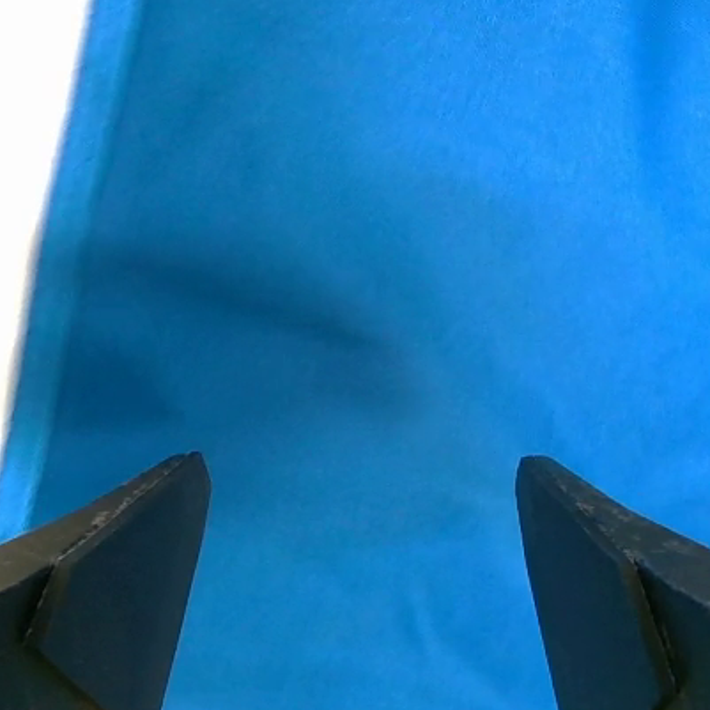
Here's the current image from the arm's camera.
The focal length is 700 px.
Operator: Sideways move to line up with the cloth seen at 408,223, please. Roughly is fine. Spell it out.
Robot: Right: one centimetre.
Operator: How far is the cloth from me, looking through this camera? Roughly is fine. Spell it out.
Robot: Sixteen centimetres.
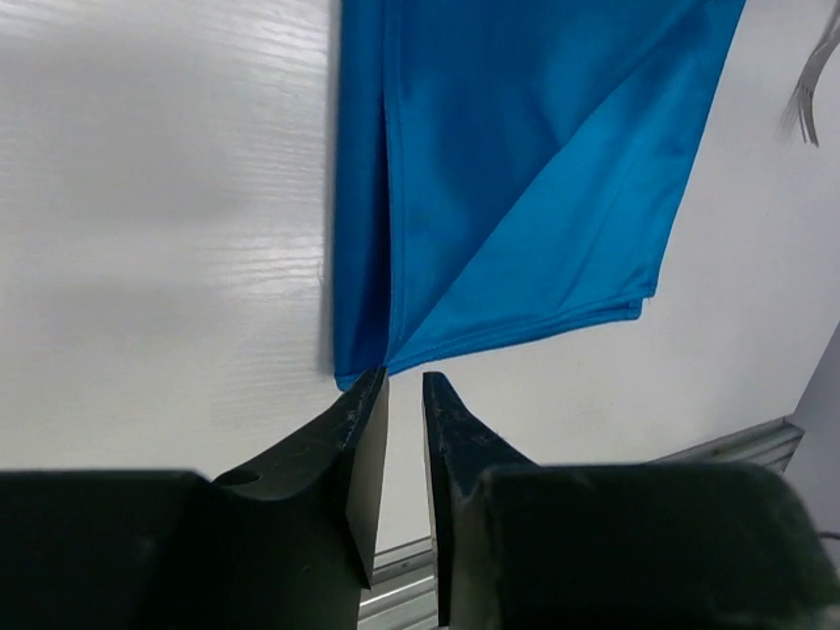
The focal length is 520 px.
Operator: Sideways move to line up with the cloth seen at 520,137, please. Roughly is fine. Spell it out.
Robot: Right: five centimetres.
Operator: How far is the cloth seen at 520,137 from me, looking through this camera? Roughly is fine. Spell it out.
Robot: Twenty-five centimetres.
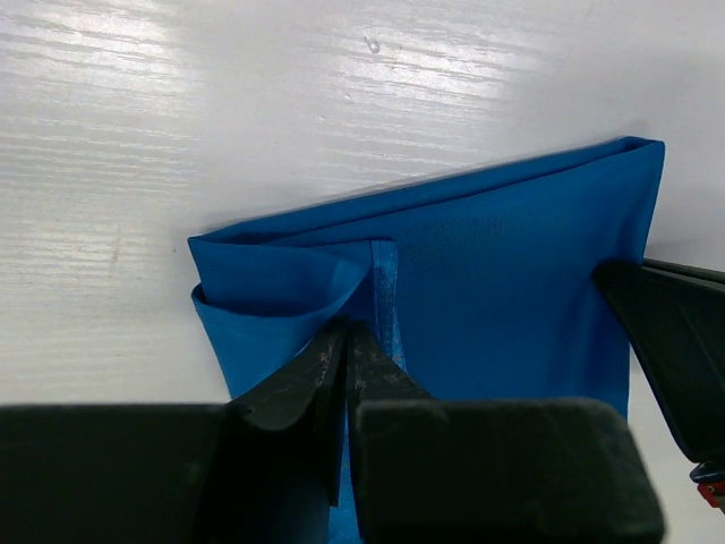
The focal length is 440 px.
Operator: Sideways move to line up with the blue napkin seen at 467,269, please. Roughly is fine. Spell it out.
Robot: Right: five centimetres.
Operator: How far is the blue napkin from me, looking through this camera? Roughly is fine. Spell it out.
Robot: Eighteen centimetres.
